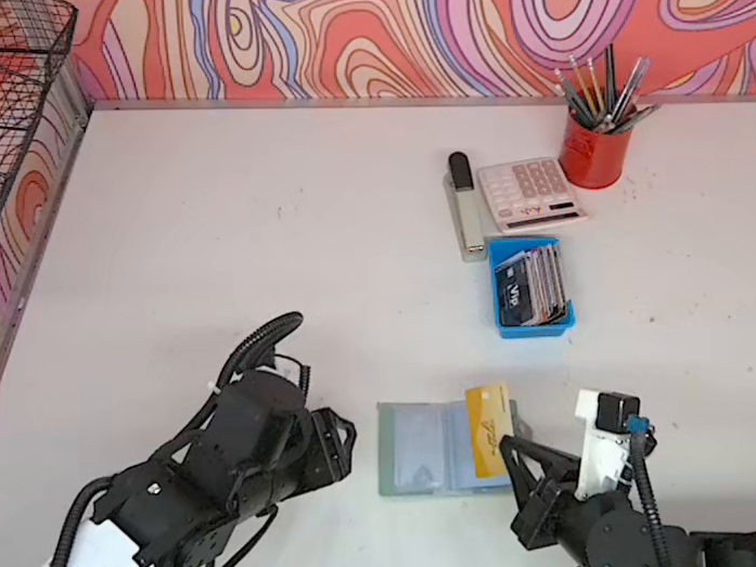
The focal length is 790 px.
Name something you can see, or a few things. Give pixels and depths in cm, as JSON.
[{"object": "blue plastic card tray", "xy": [501, 249], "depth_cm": 103.0}, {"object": "stack of cards in tray", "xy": [533, 294], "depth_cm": 97.3}, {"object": "beige stapler", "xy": [461, 175], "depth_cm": 108.3}, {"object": "red metal pencil bucket", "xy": [594, 158], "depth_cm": 110.7}, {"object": "pink desk calculator", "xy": [529, 194], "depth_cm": 110.4}]
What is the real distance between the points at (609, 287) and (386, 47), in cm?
48.6
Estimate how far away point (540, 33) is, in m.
1.200
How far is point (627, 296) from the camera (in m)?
1.036
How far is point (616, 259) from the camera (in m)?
1.059
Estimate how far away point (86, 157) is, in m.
1.199
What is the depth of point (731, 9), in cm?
117.1
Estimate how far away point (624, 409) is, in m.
0.671
